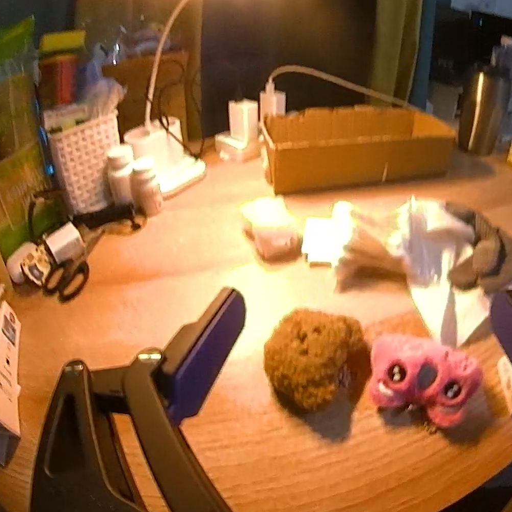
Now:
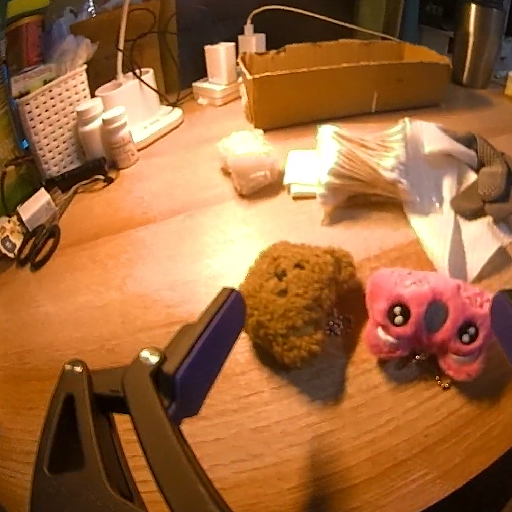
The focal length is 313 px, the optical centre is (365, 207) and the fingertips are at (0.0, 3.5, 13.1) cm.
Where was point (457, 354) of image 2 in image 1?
[443, 406]
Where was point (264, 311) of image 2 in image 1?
[288, 366]
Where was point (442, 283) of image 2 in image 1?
[434, 349]
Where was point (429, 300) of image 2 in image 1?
[422, 363]
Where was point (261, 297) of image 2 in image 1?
[286, 355]
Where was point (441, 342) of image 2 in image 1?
[430, 396]
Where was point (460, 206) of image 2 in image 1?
[456, 278]
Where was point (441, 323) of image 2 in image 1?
[431, 382]
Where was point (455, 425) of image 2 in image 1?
[438, 461]
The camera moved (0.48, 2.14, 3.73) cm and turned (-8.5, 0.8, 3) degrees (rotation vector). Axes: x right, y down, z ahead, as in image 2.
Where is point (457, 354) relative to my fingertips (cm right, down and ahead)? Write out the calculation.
In image 1: (443, 406)
Lens distortion: too large to triangulate
Estimated depth ~ 13.8 cm
Right of the camera ~ 4.6 cm
Down from the camera ~ 7.3 cm
Offset = (right, down, depth) - fingertips = (4.6, 7.3, 13.8) - (0.0, 3.5, 13.1) = (4.6, 3.8, 0.7) cm
Is that point where the fingertips would close? no
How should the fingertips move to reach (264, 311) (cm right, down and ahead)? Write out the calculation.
In image 1: (288, 366)
Lens distortion: large, but it has little effect on this depth
Without the rotation = (288, 366) rotated by (8.5, -0.8, -3) degrees = (295, 315)
Parallax in x = 295 - 264 = 31 px
Pixels from centre = 295 - 365 = -70 px
Depth = (focal length * move right - pixels from centre * move ahead) / parallax = (313 * 0.48 - (-70) * 3.73) / 31 = (150.24 - (-261.1)) / 31 = 411.34 / 31 = 13.3 cm
Right of the camera ~ -4.6 cm
Down from the camera ~ 4.8 cm
Offset = (right, down, depth) - fingertips = (-4.6, 4.8, 13.3) - (0.0, 3.5, 13.1) = (-4.6, 1.3, 0.2) cm
Is that point where the fingertips would close? maybe
